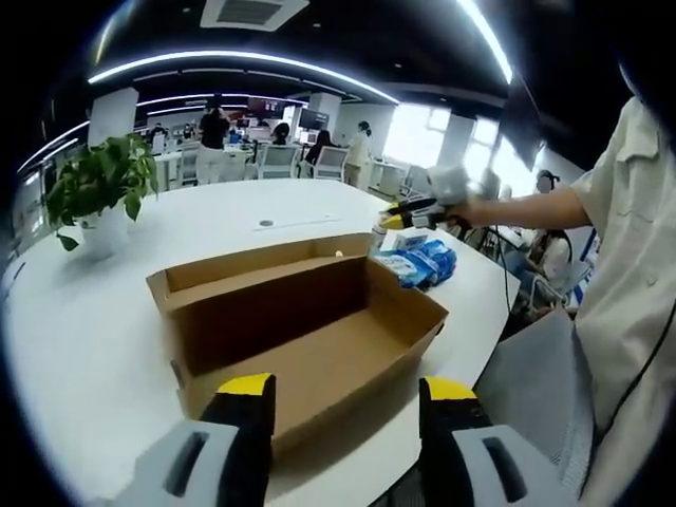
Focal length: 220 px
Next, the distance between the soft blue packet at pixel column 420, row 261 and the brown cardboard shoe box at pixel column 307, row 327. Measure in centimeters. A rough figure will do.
Somewhere around 31 cm.

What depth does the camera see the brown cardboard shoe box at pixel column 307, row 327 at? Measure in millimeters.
Approximately 309 mm.

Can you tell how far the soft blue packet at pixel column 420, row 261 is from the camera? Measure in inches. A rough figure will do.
I'd estimate 19 in.

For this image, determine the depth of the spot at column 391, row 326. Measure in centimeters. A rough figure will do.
Roughly 33 cm from the viewpoint.

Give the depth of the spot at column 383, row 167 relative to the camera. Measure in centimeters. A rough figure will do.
The depth is 431 cm.

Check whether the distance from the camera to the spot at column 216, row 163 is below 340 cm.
yes

